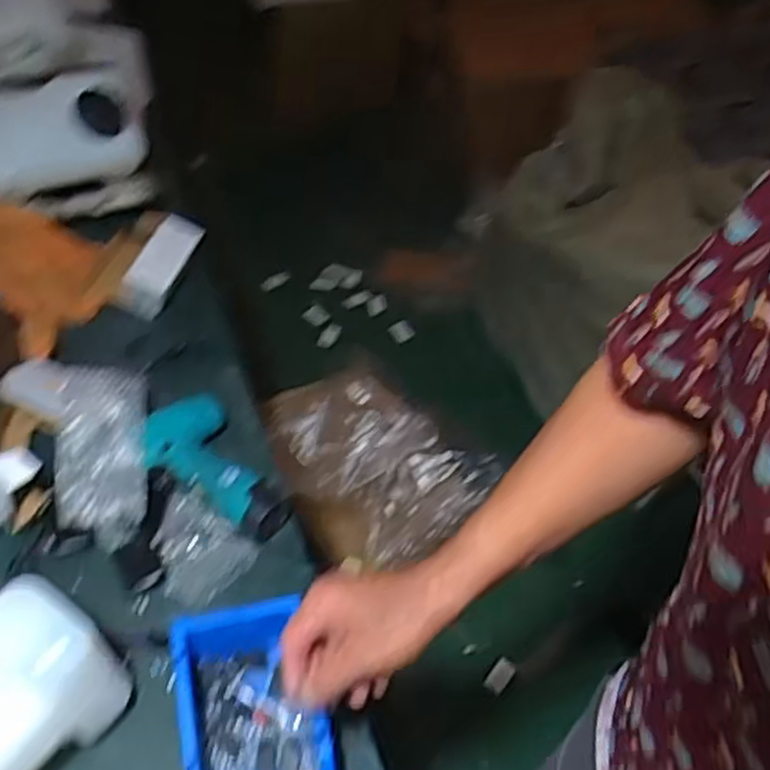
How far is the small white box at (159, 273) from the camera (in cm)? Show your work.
Endpoints: (184, 218), (131, 313)
Physical size ≈ 15.2 cm
Size in pixels = √((184 - 131)² + (313 - 218)²) = 109 px
Focal length ≈ 780 px
Distance = focal length × physical size / size in pixels = 780 × 15.2 / 109 = 108.8 cm
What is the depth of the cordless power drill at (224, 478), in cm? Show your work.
Endpoints: (169, 404), (263, 542)
Physical size ≈ 18.5 cm
Size in pixels = √((263 - 169)² + (542 - 404)²) = 167 px
Distance = focal length × physical size / size in pixels = 780 × 18.5 / 167 = 86.4 cm
